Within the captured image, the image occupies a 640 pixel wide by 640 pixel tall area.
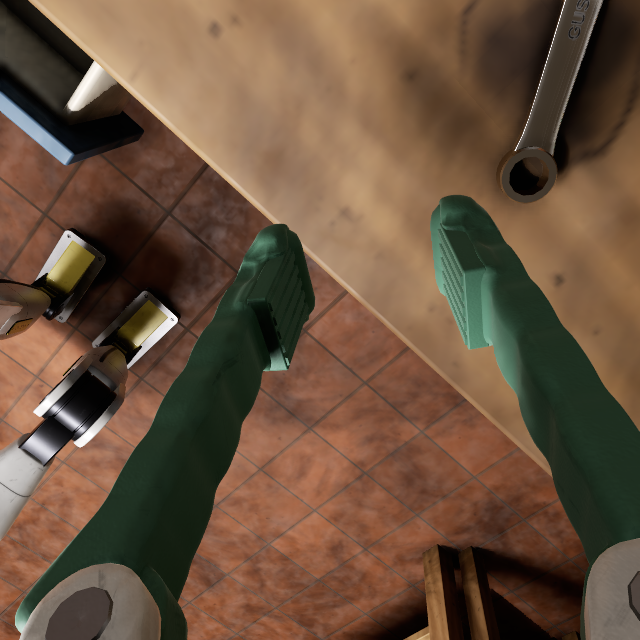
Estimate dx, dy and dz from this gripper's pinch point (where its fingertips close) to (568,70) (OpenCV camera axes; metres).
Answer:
(0.073, -0.069, 0.018)

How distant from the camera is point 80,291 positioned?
4.062 feet

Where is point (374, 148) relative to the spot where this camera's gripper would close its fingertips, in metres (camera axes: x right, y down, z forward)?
(0.006, -0.049, 0.042)

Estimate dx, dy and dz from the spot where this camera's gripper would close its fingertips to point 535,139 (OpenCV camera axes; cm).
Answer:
(6.5, -4.8, 2.8)

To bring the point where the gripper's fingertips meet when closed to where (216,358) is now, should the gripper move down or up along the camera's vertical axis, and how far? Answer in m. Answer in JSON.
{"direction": "down", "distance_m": 0.029}

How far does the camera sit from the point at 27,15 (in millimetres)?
515

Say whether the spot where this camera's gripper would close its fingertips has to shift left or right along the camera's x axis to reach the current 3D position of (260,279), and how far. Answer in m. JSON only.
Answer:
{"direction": "left", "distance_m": 0.033}

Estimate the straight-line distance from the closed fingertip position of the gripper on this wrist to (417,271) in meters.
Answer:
0.07

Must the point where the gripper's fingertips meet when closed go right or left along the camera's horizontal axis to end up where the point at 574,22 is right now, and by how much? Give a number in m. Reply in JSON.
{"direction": "right", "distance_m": 0.072}

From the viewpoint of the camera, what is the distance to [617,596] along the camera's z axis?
6.3cm

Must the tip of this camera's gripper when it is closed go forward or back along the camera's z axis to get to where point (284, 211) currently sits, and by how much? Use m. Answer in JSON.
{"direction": "forward", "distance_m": 0.057}

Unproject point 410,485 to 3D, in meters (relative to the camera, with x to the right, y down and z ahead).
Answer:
(0.240, 0.440, 1.427)

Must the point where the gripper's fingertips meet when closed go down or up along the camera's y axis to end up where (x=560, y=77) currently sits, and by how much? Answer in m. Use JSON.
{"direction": "up", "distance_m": 0.067}

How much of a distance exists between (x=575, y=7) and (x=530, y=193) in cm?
6.4

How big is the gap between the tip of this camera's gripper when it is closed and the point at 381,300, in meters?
0.07

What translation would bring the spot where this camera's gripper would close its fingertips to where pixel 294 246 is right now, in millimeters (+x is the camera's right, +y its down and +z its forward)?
(-24, -3, -8)

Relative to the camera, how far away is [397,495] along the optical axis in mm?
1446

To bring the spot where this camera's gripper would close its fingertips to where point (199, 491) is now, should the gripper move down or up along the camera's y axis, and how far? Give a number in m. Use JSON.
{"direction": "down", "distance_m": 0.055}
